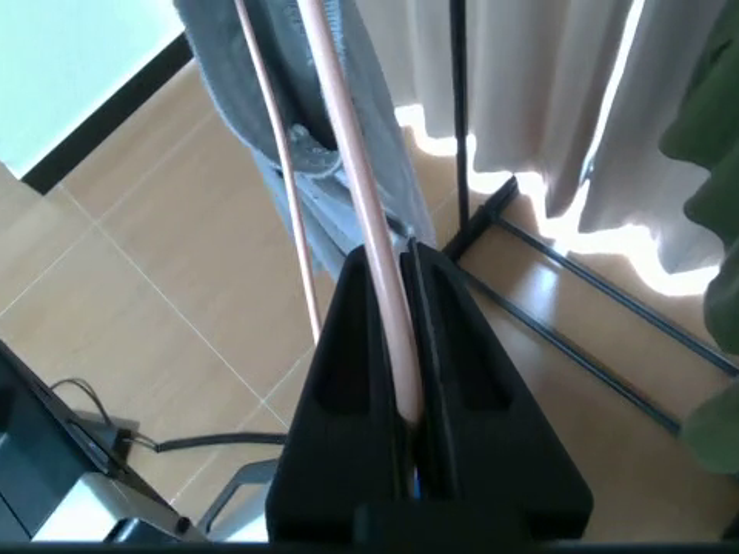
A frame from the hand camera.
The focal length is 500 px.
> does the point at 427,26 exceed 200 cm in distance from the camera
No
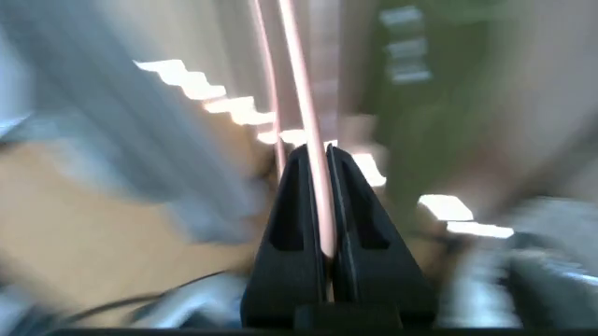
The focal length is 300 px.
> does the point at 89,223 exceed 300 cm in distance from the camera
No
